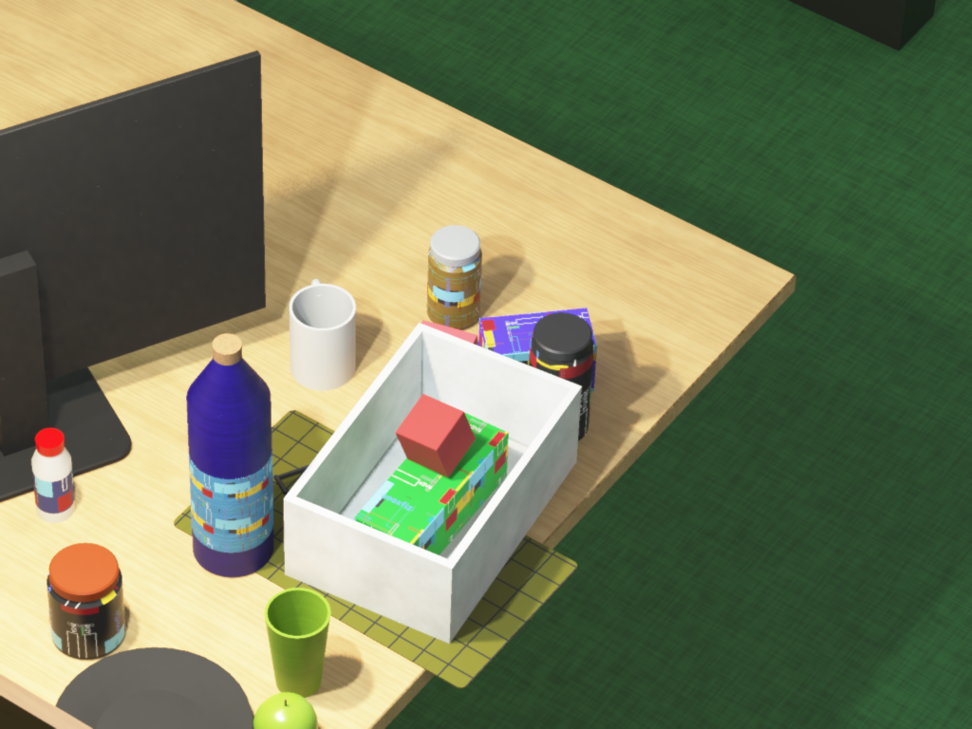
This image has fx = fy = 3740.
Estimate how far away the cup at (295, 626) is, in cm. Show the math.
Real span ≈ 11.3 cm
Edge pixels: (286, 691), (301, 587)
Apparent span = sqrt((301 - 286)^2 + (691 - 587)^2) = 105 px
Distance = focal length * real span / apparent span = 3740 * 11.3 / 105 = 402.5 cm
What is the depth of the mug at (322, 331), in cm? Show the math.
Real span ≈ 12.0 cm
Edge pixels: (322, 284), (322, 390)
Apparent span = 390 - 284 = 106 px
Distance = focal length * real span / apparent span = 3740 * 12.0 / 106 = 423.4 cm
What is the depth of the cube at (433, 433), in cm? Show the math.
Real span ≈ 7.5 cm
Edge pixels: (407, 415), (463, 455)
Apparent span = sqrt((463 - 407)^2 + (455 - 415)^2) = 69 px
Distance = focal length * real span / apparent span = 3740 * 7.5 / 69 = 406.5 cm
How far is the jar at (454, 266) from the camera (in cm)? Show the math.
Real span ≈ 12.1 cm
Edge pixels: (452, 327), (456, 225)
Apparent span = sqrt((456 - 452)^2 + (327 - 225)^2) = 102 px
Distance = focal length * real span / apparent span = 3740 * 12.1 / 102 = 443.7 cm
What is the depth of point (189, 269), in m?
4.090
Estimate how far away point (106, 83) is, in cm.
456.2
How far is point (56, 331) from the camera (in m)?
4.056
